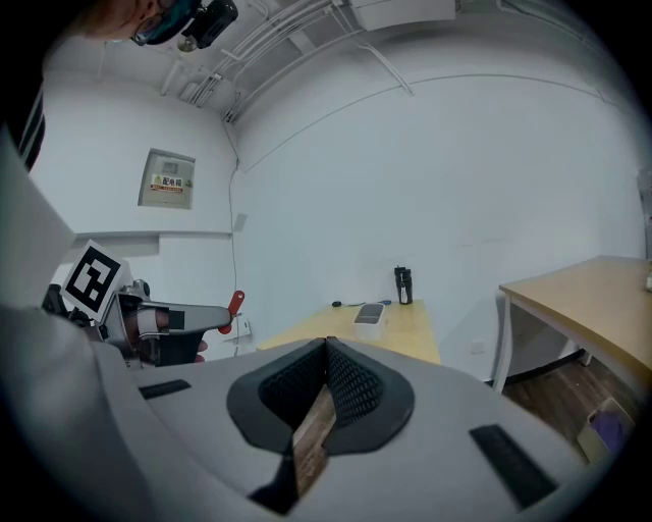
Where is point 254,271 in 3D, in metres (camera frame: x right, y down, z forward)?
(-0.671, 0.099, 1.329)

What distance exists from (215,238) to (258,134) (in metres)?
1.129

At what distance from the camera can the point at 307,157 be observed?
101.4 cm

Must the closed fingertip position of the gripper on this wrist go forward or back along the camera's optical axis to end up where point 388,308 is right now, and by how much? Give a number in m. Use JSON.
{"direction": "forward", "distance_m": 0.621}

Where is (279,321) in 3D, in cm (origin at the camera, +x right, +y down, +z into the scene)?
(-40.6, 51.5, 122.4)

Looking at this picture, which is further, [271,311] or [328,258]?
[271,311]

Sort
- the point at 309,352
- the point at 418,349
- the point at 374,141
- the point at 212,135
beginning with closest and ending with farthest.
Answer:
the point at 309,352
the point at 418,349
the point at 374,141
the point at 212,135

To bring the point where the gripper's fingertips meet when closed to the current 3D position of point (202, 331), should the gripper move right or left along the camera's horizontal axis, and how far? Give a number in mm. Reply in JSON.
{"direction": "left", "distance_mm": 132}

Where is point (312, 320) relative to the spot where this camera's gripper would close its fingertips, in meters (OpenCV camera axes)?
(-0.071, 0.251, 0.646)

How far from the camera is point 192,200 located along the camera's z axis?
1019 millimetres

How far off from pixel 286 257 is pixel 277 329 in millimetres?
650

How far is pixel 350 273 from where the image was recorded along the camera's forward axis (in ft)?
3.034

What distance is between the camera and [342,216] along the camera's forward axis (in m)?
0.924

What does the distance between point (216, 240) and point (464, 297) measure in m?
1.866

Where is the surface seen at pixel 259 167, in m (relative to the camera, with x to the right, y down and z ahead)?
(-0.644, -0.878, 1.254)

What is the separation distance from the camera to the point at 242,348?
1255 millimetres

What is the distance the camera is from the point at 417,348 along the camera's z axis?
0.352 metres

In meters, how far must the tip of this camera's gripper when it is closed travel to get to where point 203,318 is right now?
0.137

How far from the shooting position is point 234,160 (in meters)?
1.365

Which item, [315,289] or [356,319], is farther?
[315,289]

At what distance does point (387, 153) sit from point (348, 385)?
3.431ft

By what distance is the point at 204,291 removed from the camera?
1081 mm

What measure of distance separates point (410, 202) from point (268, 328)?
58.01 inches

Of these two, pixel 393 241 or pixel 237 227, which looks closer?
pixel 393 241

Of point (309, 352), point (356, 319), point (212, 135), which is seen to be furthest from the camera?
point (212, 135)

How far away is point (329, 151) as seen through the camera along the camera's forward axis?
93.0cm

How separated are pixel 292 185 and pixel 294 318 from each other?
102.7 centimetres
